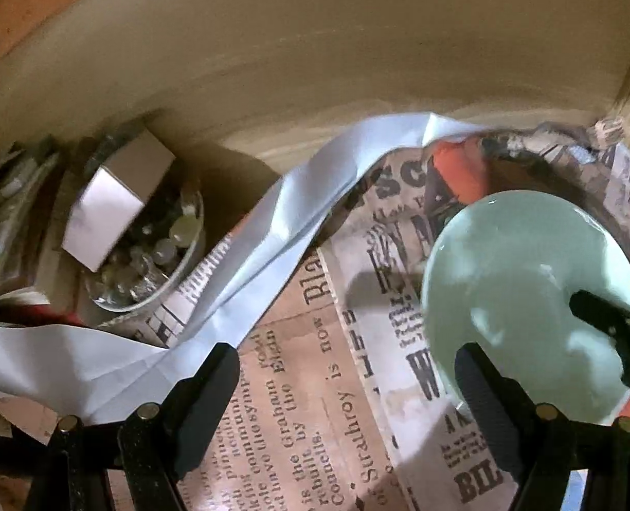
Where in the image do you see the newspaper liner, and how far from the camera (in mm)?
[297, 392], 168 mm

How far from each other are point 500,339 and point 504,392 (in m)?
0.091

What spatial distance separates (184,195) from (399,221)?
147 millimetres

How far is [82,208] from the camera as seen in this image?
0.459 ft

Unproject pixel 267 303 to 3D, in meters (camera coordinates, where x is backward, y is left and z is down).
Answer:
(-0.192, 0.030, 0.029)

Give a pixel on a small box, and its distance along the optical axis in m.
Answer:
(111, 202), 0.144 m

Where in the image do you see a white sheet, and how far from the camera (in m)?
(266, 218), 0.193 m

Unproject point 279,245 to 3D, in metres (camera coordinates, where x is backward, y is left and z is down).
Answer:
(-0.201, 0.023, -0.006)

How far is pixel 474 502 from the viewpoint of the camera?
116mm

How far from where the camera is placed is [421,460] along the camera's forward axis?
13.6 centimetres

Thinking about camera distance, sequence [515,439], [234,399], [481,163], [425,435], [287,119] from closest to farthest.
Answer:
1. [515,439]
2. [425,435]
3. [234,399]
4. [287,119]
5. [481,163]

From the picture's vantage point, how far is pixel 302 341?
0.597 ft

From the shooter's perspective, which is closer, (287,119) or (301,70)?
(301,70)

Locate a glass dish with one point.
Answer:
(153, 259)

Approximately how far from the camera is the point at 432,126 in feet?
0.727

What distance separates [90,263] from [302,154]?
0.171 metres

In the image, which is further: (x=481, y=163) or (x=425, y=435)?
(x=481, y=163)

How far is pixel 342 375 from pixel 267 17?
210 mm

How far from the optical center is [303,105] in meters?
0.199

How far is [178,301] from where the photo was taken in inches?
7.16

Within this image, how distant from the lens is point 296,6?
0.138 meters
